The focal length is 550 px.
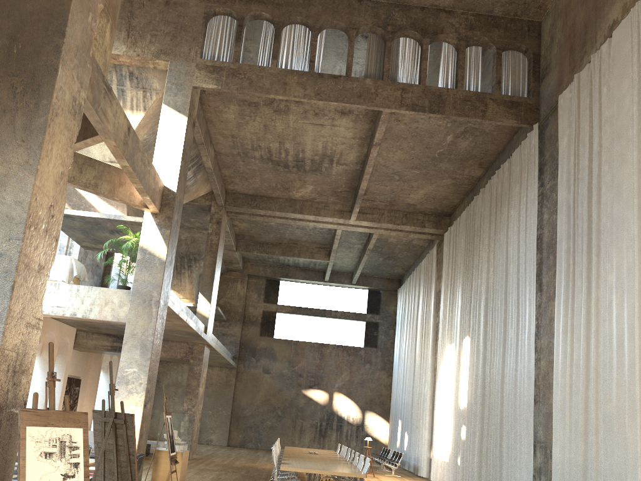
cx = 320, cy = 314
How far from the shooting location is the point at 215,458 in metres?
19.5

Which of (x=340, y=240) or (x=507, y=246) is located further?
(x=340, y=240)

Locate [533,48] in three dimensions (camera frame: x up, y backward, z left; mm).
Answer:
(6327, -13072, -5050)

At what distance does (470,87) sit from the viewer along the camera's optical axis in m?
13.2

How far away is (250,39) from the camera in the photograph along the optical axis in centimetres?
1796

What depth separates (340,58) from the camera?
1849 cm

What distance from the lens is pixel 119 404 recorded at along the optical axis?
1106 centimetres

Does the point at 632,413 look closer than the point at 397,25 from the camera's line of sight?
Yes

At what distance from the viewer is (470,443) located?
48.1 ft

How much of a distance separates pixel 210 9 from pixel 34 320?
1064 cm

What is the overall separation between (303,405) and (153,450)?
1012cm

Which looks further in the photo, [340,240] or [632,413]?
[340,240]

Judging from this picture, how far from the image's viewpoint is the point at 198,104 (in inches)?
550

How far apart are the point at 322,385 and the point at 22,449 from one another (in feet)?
78.8

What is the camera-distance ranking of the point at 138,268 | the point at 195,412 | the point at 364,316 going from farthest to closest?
the point at 364,316 > the point at 195,412 > the point at 138,268

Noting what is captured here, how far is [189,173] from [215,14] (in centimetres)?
531

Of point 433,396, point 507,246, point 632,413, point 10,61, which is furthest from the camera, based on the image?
point 433,396

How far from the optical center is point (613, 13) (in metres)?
9.87

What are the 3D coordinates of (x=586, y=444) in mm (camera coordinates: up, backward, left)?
(-2122, -8982, -4349)

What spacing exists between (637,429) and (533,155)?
7.14m

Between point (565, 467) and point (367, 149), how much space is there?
10.00 m

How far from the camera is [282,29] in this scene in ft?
43.0

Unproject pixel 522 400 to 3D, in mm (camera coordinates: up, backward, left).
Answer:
(-1809, -11633, -4269)
